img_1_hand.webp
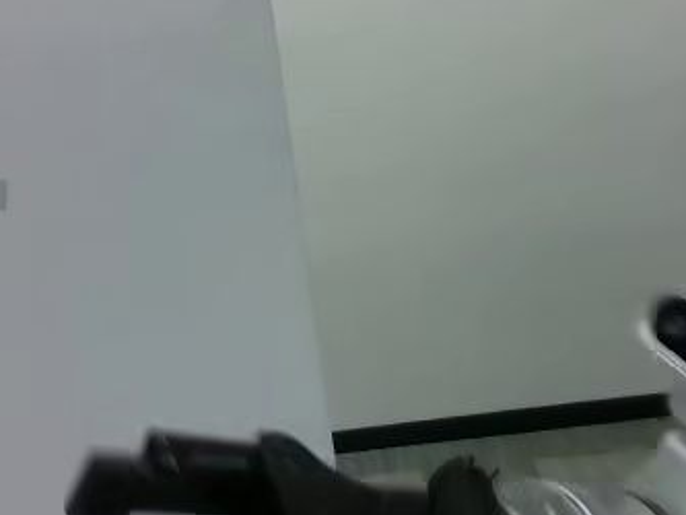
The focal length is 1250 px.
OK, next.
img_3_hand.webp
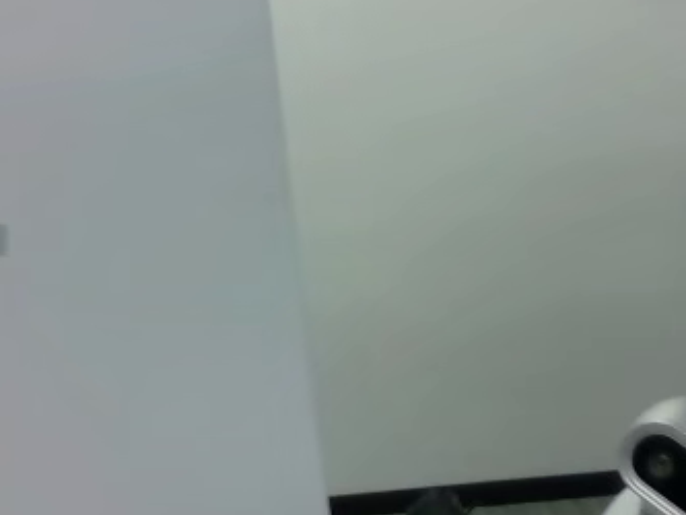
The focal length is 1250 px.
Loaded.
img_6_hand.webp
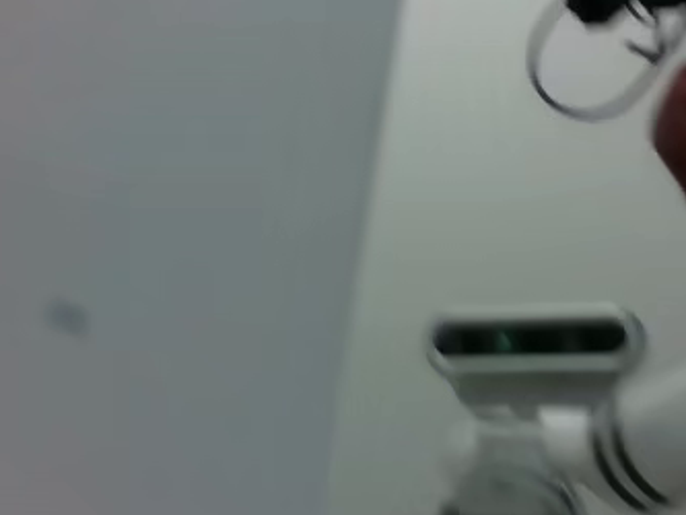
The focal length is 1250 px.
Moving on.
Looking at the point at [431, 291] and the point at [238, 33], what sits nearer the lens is the point at [238, 33].
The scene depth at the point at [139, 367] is 2.9 ft.
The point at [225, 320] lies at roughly 2.9 ft from the camera.
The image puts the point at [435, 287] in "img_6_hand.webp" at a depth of 8.1 ft.
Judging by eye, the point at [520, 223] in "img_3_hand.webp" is 8.3 ft from the camera.
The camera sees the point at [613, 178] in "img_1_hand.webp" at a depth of 8.4 ft.
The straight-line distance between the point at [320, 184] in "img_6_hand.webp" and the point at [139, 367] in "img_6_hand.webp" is 0.6 ft.
